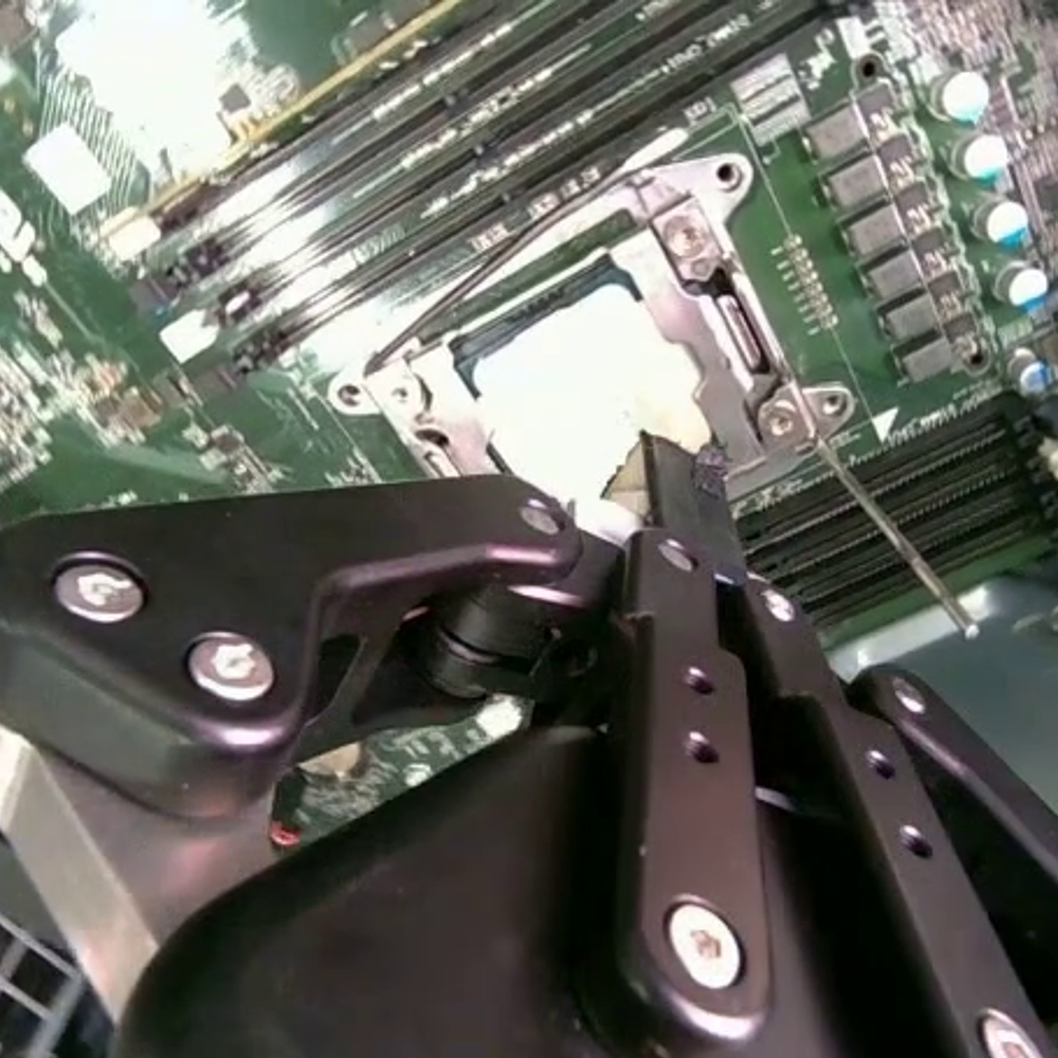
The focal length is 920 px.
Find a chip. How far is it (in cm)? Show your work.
Position in the image: (859, 184)
Edge pixels: (832, 199), (882, 174)
Span in the image = √((882 - 832)² + (199 - 174)²) = 56 px
Real span ≈ 1.1 cm
Depth = focal length · real span / span in the image = 920 · 1.1 / 56 = 18.1 cm
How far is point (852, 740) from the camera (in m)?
0.095
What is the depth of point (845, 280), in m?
0.195
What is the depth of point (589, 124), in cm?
17.9
